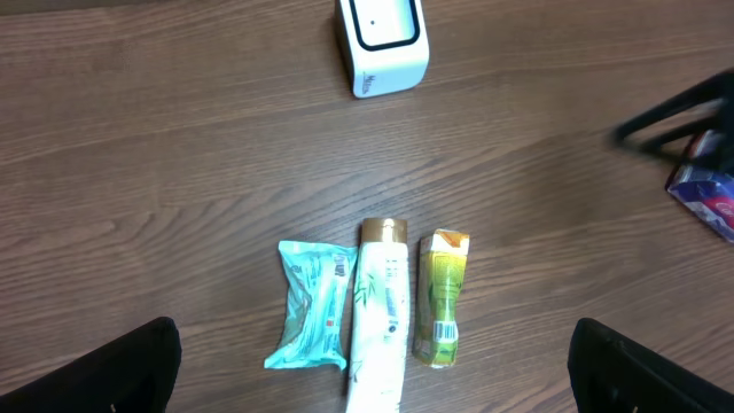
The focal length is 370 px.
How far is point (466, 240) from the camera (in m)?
0.385
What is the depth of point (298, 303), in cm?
39.2
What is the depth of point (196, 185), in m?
0.409
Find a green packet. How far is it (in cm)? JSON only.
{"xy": [444, 246], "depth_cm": 37.8}
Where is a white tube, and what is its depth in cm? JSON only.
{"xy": [381, 310], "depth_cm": 37.0}
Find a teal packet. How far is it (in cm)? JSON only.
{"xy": [317, 263], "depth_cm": 38.4}
